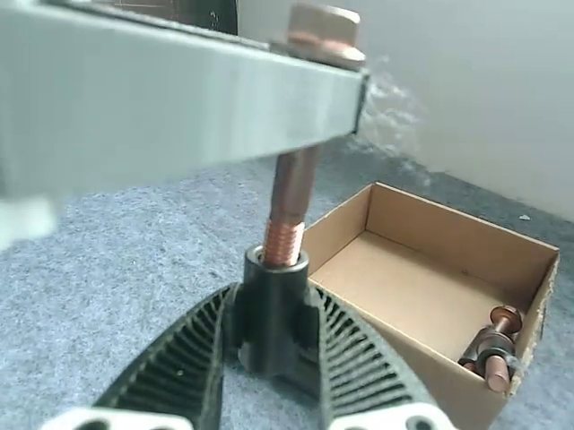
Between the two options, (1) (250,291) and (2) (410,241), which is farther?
(2) (410,241)

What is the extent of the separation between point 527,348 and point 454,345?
2.53 inches

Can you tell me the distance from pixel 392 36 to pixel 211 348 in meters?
0.492

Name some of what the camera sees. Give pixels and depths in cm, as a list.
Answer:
- black sleeve (270, 304): 10.8 cm

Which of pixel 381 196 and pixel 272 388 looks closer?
pixel 272 388

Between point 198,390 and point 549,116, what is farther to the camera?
point 549,116

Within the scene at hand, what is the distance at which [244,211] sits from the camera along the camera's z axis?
0.409 meters

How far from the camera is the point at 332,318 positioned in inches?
4.13

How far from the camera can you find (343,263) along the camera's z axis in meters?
0.340

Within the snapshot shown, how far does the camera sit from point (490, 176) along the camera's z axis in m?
0.468

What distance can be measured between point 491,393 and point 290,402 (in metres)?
0.108

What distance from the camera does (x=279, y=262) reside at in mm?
106

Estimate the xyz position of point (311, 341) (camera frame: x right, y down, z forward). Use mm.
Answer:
(4, 34, 110)

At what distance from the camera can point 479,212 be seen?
0.426 m

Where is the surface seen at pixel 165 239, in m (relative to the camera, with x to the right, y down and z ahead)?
(-0.119, 0.022, 0.364)

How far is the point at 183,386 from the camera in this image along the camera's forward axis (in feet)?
0.272

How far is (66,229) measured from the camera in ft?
1.217

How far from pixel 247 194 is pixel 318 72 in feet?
1.188
